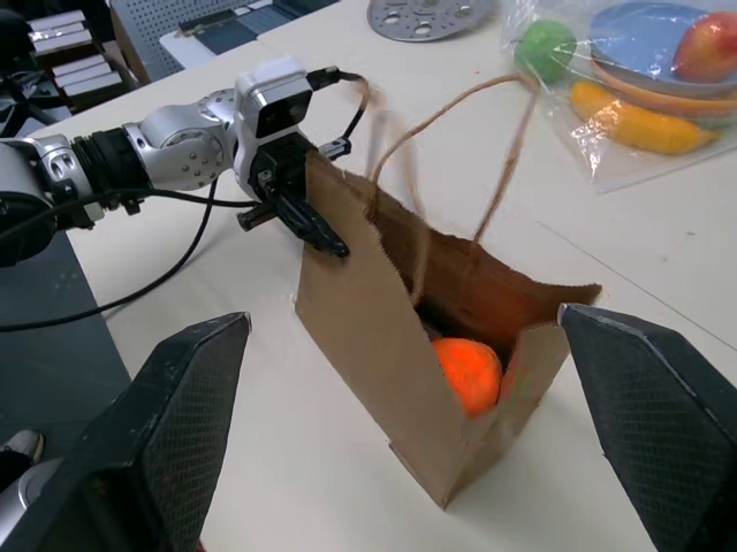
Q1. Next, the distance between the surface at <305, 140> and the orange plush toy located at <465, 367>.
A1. 194mm

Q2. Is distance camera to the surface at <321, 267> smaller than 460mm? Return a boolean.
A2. True

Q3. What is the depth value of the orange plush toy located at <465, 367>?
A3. 273mm

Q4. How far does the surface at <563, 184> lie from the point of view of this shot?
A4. 472mm

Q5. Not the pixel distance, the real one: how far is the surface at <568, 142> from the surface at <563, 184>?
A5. 70mm

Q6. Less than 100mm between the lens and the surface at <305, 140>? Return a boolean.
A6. False

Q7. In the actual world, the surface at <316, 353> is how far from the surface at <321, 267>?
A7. 87mm

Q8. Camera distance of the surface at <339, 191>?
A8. 280mm

